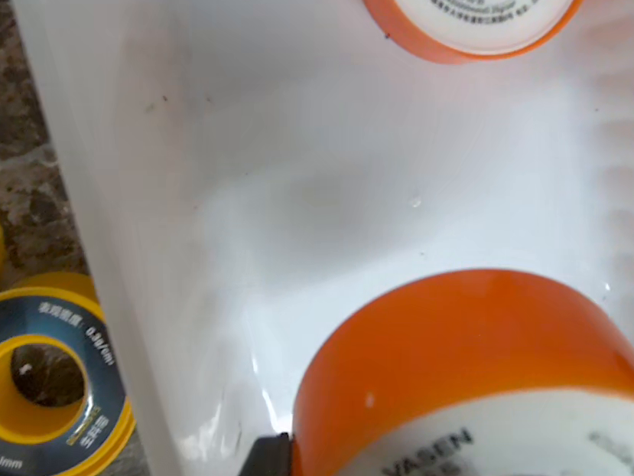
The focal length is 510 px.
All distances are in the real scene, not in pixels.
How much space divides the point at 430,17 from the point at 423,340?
0.095 meters

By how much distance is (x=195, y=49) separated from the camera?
0.155 metres

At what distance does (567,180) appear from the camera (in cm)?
17.7

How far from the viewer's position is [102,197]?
0.331ft

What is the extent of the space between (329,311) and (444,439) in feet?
0.347

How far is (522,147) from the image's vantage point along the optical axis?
174 mm

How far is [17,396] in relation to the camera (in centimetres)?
16.7

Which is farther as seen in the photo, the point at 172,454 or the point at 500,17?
the point at 500,17

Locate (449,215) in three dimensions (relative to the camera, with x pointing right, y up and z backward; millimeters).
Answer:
(46, 8, -175)

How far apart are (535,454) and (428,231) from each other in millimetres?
106

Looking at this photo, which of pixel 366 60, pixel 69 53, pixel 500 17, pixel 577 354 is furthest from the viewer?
pixel 366 60

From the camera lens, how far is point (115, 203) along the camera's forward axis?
0.104m

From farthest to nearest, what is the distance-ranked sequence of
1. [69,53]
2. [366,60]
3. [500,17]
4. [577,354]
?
[366,60] → [500,17] → [69,53] → [577,354]

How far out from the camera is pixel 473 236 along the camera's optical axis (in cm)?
17.8

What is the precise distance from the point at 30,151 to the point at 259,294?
0.079m

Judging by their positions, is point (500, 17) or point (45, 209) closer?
point (500, 17)

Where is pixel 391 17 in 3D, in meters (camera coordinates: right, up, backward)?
(0.022, 0.061, -0.144)

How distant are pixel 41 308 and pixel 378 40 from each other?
0.402ft

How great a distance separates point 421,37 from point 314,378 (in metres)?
0.096

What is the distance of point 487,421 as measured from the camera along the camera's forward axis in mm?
71

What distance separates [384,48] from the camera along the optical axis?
0.527 feet

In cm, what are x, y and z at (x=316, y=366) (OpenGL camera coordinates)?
(0.0, -2.0, -9.2)

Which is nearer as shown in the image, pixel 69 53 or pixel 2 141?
pixel 69 53
